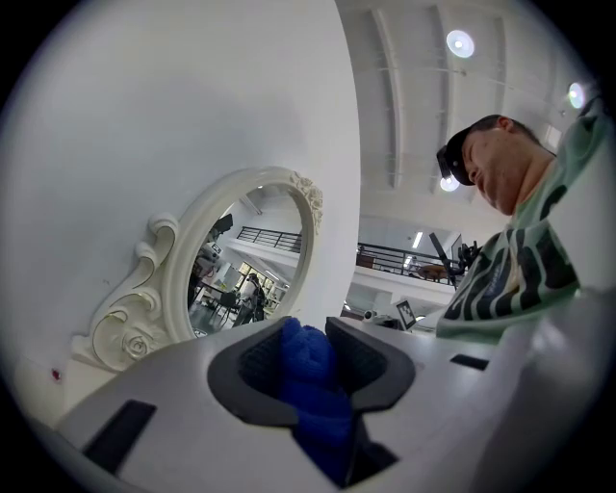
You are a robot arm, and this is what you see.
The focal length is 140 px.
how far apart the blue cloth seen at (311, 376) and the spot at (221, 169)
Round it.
~0.36 m
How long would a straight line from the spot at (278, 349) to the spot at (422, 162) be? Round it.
About 6.60 m, straight-line.
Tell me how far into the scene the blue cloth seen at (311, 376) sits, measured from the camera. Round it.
0.07 m or so.
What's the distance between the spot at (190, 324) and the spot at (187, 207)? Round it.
roughly 0.26 m
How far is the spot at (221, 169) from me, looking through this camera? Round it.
The depth is 0.26 m.
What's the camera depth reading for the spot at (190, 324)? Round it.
Its depth is about 0.25 m.
